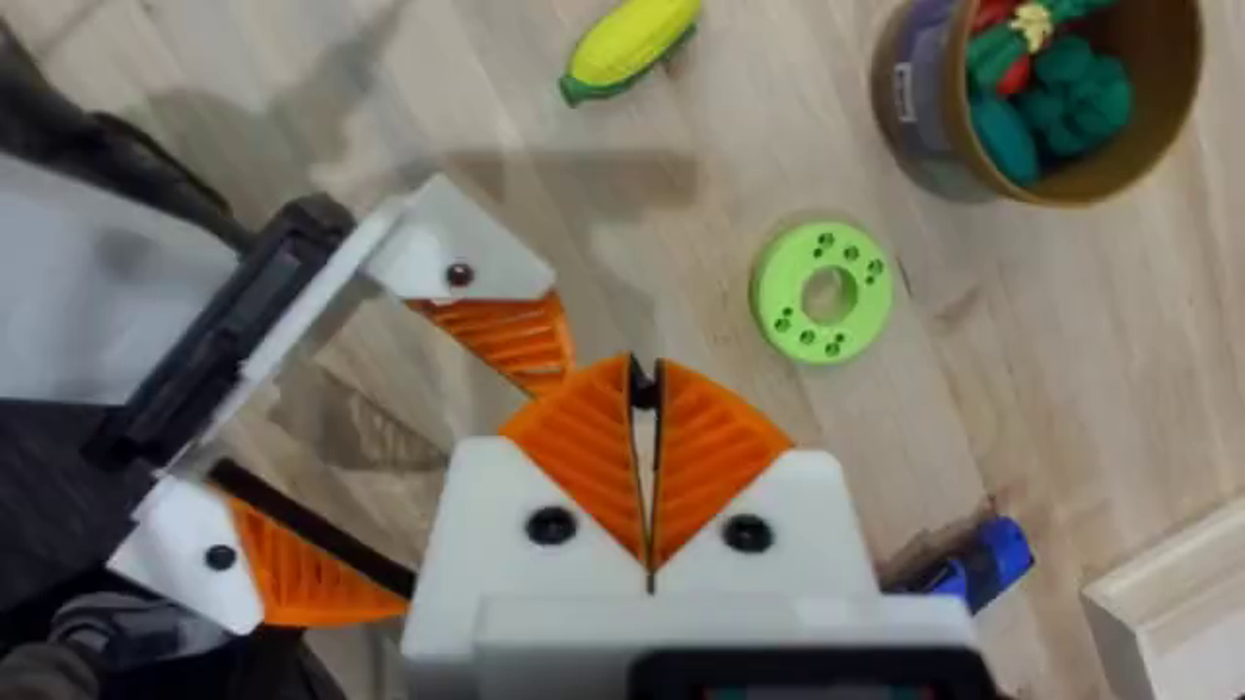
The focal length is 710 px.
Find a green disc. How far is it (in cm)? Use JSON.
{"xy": [823, 249], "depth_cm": 42.9}
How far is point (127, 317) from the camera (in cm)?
19.0
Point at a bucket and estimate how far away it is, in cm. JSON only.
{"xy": [1109, 172], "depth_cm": 38.5}
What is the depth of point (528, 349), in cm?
25.7
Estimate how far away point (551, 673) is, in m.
0.10
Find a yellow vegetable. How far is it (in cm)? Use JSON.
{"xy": [637, 51], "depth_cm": 37.4}
